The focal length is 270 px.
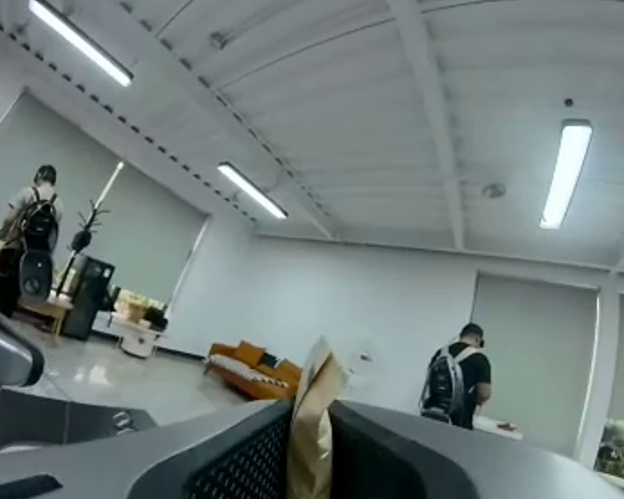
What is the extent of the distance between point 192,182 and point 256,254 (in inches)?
72.69

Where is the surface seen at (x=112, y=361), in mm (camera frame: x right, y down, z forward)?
(-2443, 1344, 2728)

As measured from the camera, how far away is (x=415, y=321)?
344.4 cm

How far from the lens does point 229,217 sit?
5.003 metres

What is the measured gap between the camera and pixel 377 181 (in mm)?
2988

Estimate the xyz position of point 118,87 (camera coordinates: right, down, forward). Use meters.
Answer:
(-2.315, -1.984, 2.613)

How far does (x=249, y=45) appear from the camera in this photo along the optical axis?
182.9 centimetres

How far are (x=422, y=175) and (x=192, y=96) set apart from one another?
238.1cm

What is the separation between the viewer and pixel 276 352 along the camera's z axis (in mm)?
4209

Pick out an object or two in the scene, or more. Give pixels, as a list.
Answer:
- tan toothbrush [303, 496]

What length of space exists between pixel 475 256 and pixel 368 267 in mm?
1548

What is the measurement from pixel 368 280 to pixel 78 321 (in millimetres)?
4071

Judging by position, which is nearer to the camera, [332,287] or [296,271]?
[332,287]

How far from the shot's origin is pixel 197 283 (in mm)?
4615

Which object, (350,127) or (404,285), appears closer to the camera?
(350,127)

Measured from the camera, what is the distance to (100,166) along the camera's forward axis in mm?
3286

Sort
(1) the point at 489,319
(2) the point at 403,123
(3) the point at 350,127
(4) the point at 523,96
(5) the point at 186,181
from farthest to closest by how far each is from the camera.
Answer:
(5) the point at 186,181
(1) the point at 489,319
(3) the point at 350,127
(2) the point at 403,123
(4) the point at 523,96

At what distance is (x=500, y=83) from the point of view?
1461 millimetres
